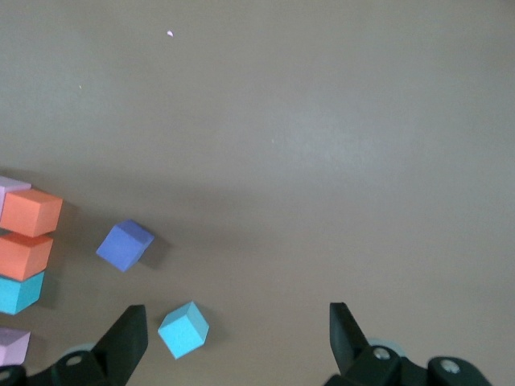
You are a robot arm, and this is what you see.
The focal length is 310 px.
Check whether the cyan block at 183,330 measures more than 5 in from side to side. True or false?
False.

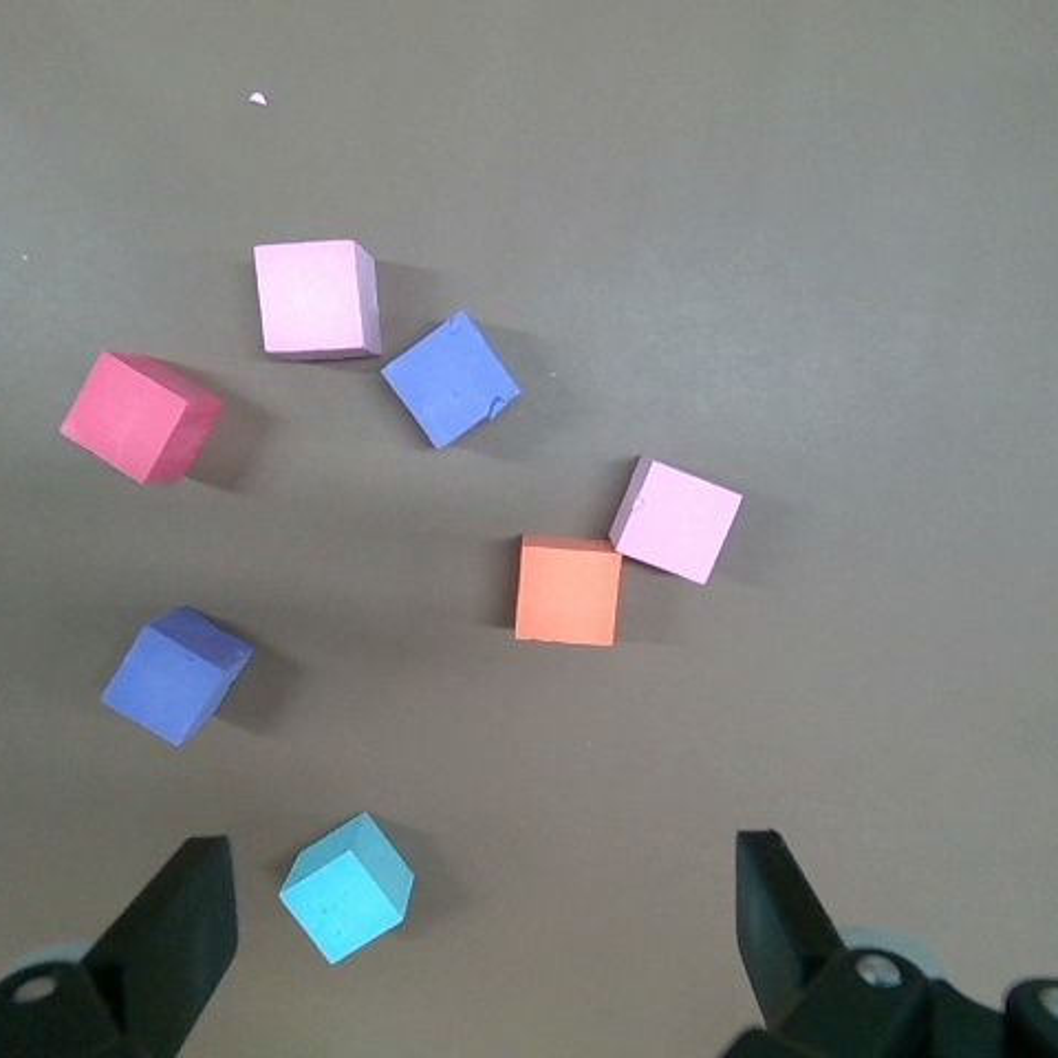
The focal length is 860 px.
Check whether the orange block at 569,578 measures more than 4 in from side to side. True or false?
False.

